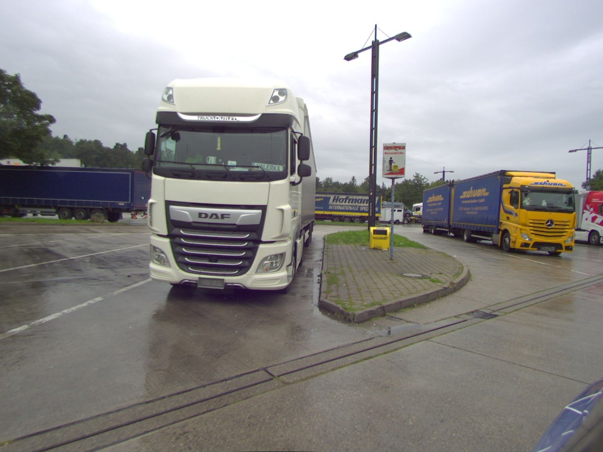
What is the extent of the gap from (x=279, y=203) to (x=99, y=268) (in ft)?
17.7

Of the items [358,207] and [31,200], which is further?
[358,207]

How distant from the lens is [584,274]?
11856mm

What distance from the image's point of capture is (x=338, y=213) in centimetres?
4801

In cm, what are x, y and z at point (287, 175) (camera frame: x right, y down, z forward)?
(-24, -79, 608)

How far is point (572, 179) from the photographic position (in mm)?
18093

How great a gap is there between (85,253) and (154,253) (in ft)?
19.8

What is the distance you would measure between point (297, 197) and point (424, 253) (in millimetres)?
8115

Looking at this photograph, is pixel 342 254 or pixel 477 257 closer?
pixel 342 254

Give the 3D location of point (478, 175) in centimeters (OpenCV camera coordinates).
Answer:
(1062, -295, 2328)

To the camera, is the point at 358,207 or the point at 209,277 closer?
the point at 209,277

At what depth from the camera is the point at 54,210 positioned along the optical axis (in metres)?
27.0

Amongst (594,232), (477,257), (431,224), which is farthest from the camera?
(431,224)

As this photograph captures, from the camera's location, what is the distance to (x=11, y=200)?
2711 cm

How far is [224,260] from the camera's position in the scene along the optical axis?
20.2ft

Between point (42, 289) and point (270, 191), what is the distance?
4.43m

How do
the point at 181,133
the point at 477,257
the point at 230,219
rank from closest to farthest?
1. the point at 230,219
2. the point at 181,133
3. the point at 477,257

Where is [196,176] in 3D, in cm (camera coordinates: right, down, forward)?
(-175, -79, 607)

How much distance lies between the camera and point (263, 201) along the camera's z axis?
605 cm

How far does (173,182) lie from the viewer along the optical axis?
20.1 ft

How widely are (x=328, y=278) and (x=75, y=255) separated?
24.6ft

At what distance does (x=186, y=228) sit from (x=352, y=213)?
141ft

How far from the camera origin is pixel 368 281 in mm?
7843
